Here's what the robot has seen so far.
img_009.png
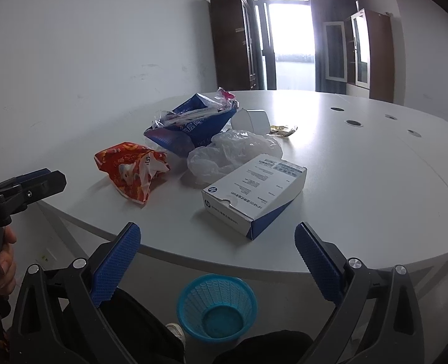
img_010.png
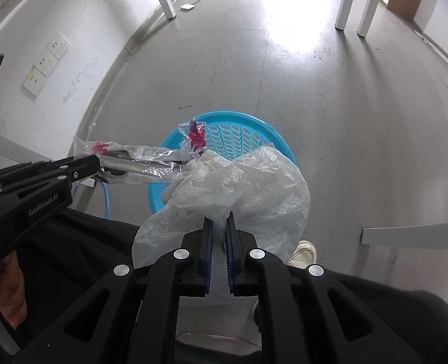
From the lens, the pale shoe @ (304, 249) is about 46.2cm away.
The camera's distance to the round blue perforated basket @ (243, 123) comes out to 35.3cm.
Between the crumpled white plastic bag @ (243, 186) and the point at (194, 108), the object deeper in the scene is the point at (194, 108).
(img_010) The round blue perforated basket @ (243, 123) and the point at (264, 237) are 26.8cm apart.
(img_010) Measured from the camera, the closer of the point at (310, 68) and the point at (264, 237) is the point at (264, 237).
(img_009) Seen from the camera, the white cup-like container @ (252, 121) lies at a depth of 36.1cm.
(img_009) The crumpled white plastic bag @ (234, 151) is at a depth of 28.2cm.
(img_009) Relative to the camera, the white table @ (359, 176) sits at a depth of 25.7cm.
